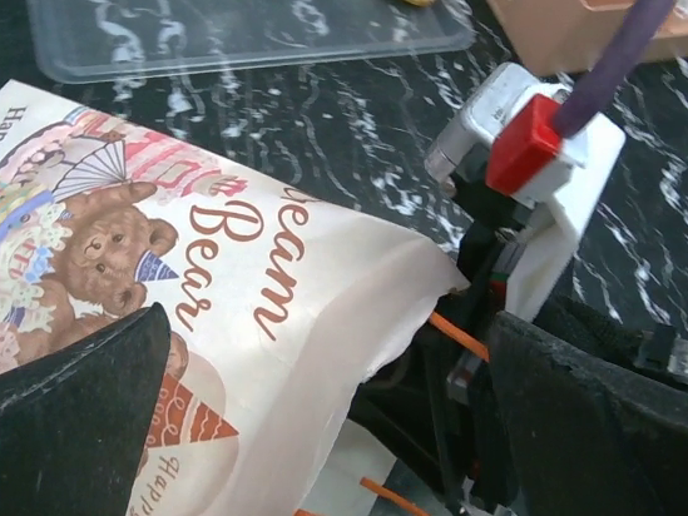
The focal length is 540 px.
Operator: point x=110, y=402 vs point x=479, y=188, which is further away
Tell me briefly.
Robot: In this photo, of point x=110, y=402 and point x=479, y=188, the more distant one is point x=479, y=188.
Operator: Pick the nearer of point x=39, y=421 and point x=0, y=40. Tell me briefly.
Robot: Of point x=39, y=421 and point x=0, y=40, the one in front from the camera's view is point x=39, y=421.
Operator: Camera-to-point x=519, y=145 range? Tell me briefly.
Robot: In camera coordinates, point x=519, y=145 has a depth of 4.8in.
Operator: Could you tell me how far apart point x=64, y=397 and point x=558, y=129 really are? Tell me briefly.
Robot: The direct distance between point x=64, y=397 and point x=558, y=129 works out to 4.4in.
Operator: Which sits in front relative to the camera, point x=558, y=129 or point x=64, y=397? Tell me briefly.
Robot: In the depth comparison of point x=558, y=129 and point x=64, y=397, the closer one is point x=64, y=397.
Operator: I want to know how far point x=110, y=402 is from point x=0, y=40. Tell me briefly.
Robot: The straight-line distance between point x=110, y=402 and point x=0, y=40 is 16.3in.
